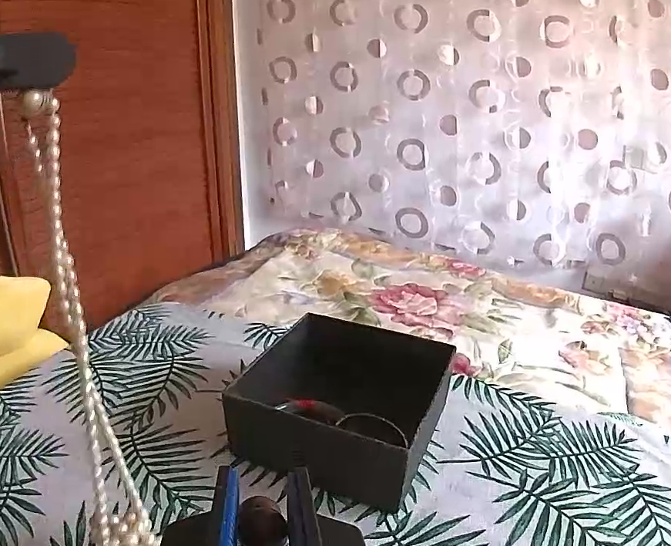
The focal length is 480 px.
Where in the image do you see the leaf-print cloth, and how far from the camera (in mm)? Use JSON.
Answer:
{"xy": [534, 502], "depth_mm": 272}

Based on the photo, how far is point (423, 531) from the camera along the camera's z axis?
0.252 m

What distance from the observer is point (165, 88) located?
116.8 cm

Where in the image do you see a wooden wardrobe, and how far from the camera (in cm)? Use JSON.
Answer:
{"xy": [110, 76], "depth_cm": 98.9}

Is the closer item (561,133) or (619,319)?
(619,319)

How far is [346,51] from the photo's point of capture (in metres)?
2.037

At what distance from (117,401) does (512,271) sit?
1992mm

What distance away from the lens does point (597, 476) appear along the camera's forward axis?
29.2cm

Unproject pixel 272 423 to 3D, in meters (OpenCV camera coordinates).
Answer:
(-0.038, 0.092, 0.279)

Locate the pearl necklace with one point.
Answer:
[81, 348]

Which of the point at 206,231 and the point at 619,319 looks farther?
the point at 206,231

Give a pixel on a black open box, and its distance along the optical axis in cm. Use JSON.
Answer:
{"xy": [333, 408], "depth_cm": 34.3}

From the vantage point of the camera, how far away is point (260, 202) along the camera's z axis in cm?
246.7

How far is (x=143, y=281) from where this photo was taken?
1204mm

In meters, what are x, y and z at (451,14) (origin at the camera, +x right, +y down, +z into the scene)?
(0.529, -1.136, 1.806)

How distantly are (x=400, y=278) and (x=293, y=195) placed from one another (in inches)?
45.74

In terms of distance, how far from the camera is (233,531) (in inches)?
3.32

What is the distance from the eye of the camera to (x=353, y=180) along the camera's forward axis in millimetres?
2246

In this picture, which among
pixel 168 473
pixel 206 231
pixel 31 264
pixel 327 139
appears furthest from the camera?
pixel 327 139

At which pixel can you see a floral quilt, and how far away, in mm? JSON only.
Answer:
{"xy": [458, 301], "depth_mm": 1259}

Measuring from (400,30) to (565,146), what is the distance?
0.852 metres

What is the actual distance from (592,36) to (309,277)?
5.180 feet
